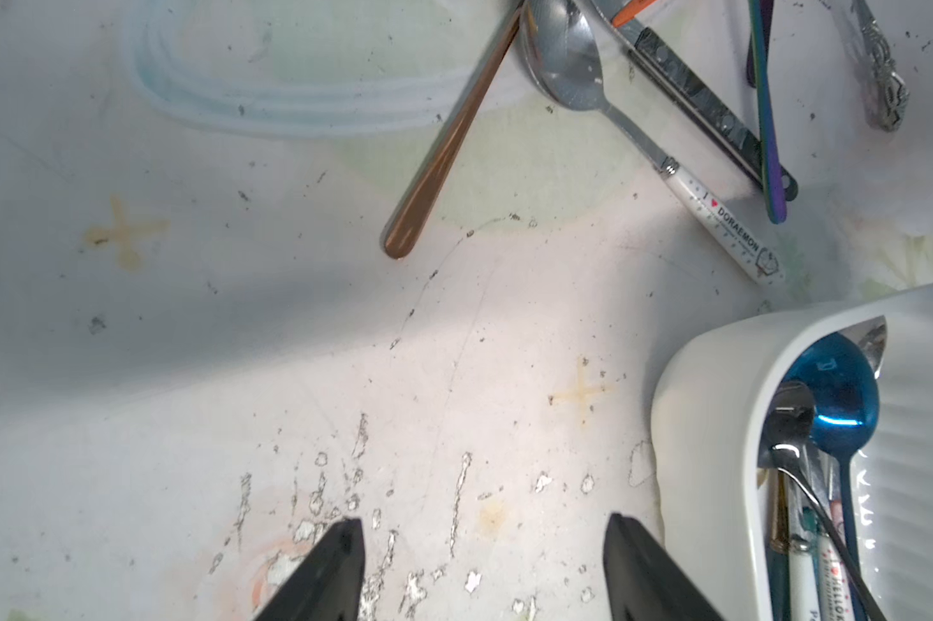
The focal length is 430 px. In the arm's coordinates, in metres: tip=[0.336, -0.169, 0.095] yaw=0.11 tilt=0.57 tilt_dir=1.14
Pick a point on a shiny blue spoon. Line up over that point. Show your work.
Shiny blue spoon: pixel (835, 371)
Going straight down, the gripper lands at: (424, 406)
Offset right in the picture ~ 0.173 m
Offset up in the picture ~ 0.010 m
Picture right, in the arm's axes = (cos(yaw), sin(yaw)) = (cos(0.11), sin(0.11)) = (0.994, 0.110)
Picture up, in the arm's axes = (-sin(yaw), cos(yaw)) = (-0.110, 0.994)
Move = offset right * picture right + offset up * picture up = 0.173 * (0.994, 0.110) + 0.010 * (-0.110, 0.994) = (0.171, 0.029) m
Goal = tip + move = (0.336, -0.169) + (0.171, 0.029) = (0.507, -0.140) m
Distance to move = sqrt(0.171**2 + 0.029**2) = 0.173 m
Lined up before the move (within 0.02 m)? 0.173 >= 0.02, so no
